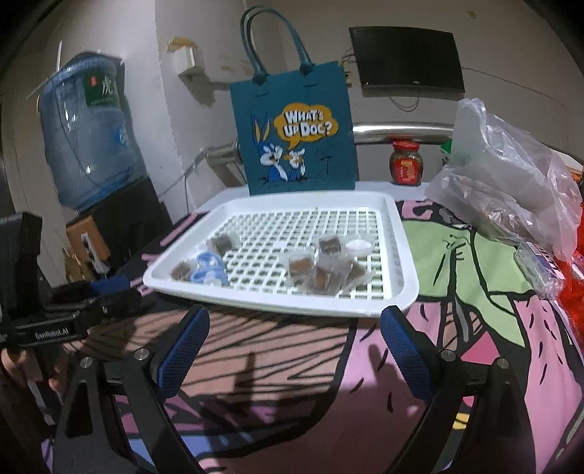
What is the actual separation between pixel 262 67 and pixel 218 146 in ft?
1.13

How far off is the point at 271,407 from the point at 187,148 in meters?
0.62

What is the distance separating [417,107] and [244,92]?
4.510ft

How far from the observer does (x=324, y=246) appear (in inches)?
9.88

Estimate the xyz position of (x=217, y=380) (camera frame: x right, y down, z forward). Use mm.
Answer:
(-65, 115, 158)

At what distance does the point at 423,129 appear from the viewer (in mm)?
439

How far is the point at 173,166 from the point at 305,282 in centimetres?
53.2

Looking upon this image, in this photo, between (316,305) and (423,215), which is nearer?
(316,305)

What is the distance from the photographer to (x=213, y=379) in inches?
6.22

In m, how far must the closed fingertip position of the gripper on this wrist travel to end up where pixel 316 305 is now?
0.05

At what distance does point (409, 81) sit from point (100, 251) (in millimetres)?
1756

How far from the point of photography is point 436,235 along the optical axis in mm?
276

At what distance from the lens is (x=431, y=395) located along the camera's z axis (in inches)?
2.10

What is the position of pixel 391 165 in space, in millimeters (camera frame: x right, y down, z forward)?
(228, -183, 463)

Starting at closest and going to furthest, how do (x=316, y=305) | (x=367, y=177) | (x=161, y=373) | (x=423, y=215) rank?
(x=161, y=373), (x=316, y=305), (x=423, y=215), (x=367, y=177)

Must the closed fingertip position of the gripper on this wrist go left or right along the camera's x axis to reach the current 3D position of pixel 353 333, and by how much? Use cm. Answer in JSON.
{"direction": "right", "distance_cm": 5.2}

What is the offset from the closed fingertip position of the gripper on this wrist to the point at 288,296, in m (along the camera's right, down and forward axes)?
(-0.005, 0.007, 0.053)

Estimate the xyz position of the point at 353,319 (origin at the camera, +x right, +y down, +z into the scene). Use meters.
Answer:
(0.055, 0.069, 0.193)

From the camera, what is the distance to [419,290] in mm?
205

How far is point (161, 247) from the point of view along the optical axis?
395 mm

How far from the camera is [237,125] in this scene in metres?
0.46

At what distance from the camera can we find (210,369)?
16.8cm

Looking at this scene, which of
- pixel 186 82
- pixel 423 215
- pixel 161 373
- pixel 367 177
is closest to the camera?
pixel 161 373

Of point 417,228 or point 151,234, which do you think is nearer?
point 417,228

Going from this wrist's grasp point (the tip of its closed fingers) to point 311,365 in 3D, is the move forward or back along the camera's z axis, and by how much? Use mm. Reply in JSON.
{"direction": "forward", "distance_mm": 32}

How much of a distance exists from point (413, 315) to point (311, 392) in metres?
0.12
